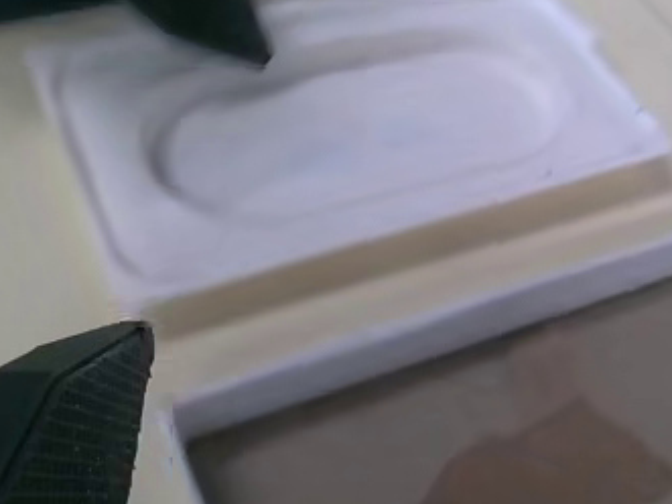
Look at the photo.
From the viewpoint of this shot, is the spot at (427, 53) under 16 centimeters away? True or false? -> False.
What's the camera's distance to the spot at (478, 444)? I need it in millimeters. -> Approximately 179 millimeters.
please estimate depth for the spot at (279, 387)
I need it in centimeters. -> Approximately 17.6 centimeters.
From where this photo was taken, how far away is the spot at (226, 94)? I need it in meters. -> Approximately 0.238 meters.
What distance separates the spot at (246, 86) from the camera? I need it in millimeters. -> Approximately 242 millimeters.
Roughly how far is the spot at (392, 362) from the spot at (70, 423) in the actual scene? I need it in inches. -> Approximately 4.7 inches.
